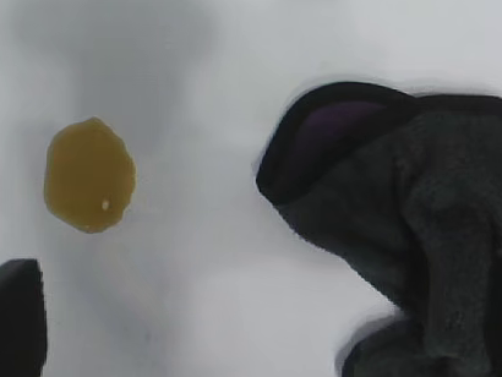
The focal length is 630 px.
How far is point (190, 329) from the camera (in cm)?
28.5
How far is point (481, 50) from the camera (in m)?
0.257
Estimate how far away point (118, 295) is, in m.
0.296
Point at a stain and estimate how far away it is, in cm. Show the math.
Location: (91, 169)
Edges: (85, 231), (95, 118)
Apparent size = √((95 − 85)² + (231 − 118)²) = 113 px
Actual size ≈ 5.4 cm
Distance from the camera = focal length × actual size ÷ apparent size = 630 × 5.4 ÷ 113 = 30.1 cm
